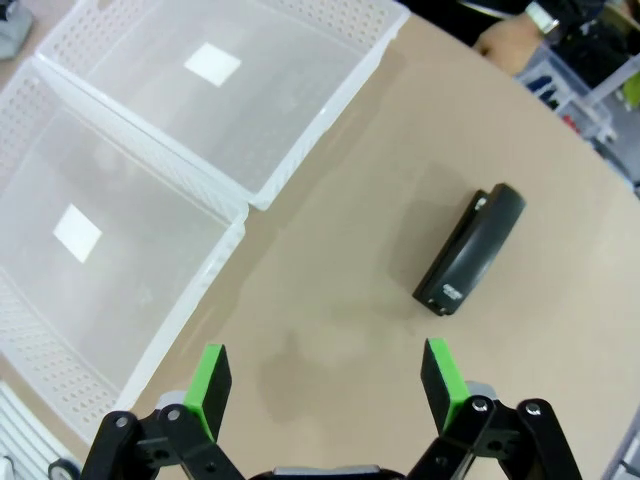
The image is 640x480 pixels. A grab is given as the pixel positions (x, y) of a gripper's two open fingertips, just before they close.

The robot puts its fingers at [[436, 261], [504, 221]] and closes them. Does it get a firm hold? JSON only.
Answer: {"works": false, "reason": "too_narrow"}

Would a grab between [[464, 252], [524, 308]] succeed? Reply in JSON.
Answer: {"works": false, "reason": "finger_hits_object"}

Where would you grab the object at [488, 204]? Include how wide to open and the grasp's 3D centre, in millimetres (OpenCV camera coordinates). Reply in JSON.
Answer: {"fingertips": [[425, 227], [511, 255]], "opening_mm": 87, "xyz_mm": [128, -4, 290]}

